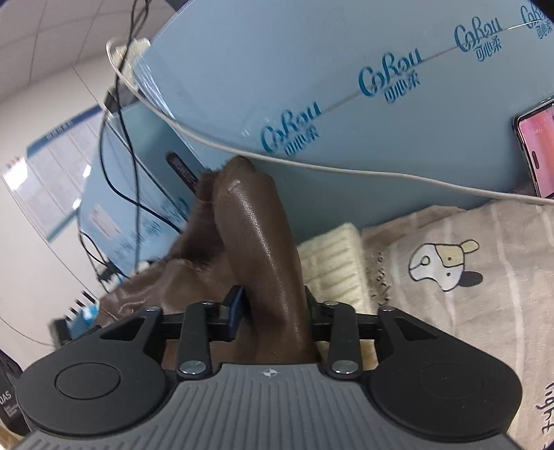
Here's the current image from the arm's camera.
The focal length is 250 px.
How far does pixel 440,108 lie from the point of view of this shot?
The camera is 139 mm from pixel 440,108.
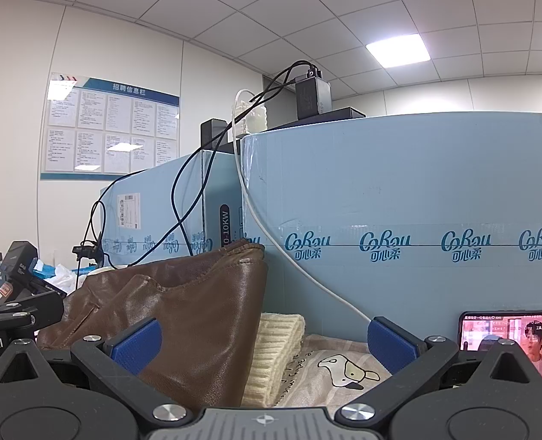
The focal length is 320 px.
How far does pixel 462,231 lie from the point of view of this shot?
The camera is 278 mm from pixel 462,231.
